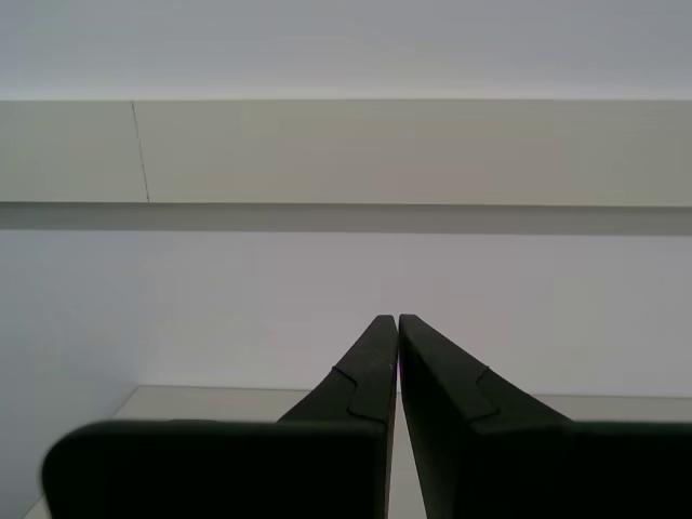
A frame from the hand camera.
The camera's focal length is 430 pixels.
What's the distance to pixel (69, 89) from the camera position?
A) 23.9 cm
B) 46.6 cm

B

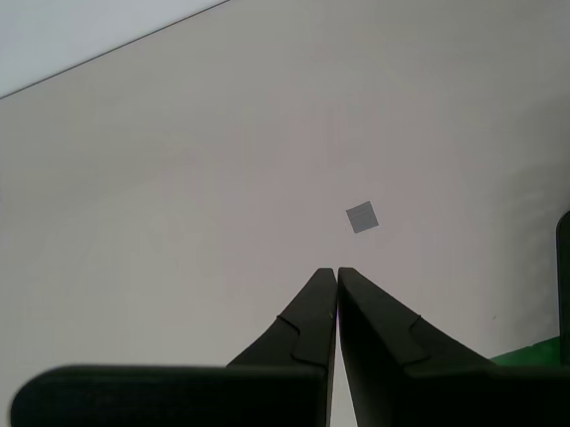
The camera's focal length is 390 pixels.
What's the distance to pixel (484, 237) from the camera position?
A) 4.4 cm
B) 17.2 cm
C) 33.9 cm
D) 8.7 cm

C

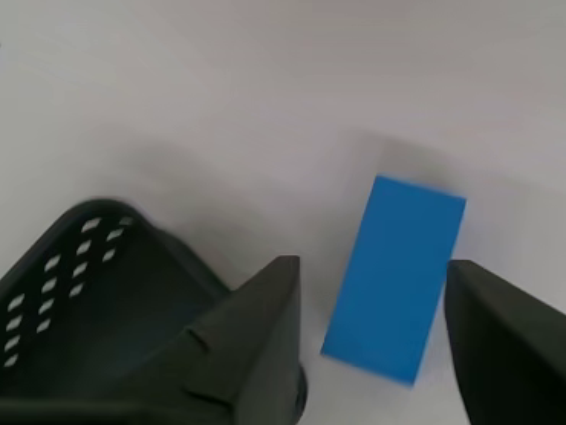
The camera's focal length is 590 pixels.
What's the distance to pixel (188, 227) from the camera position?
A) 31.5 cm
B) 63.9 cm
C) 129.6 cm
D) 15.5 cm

A

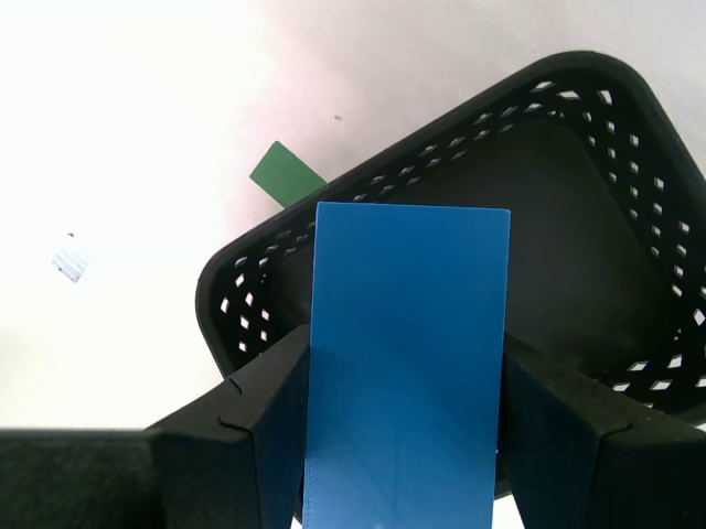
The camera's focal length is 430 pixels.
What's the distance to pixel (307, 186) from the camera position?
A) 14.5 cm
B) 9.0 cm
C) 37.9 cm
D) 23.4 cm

D

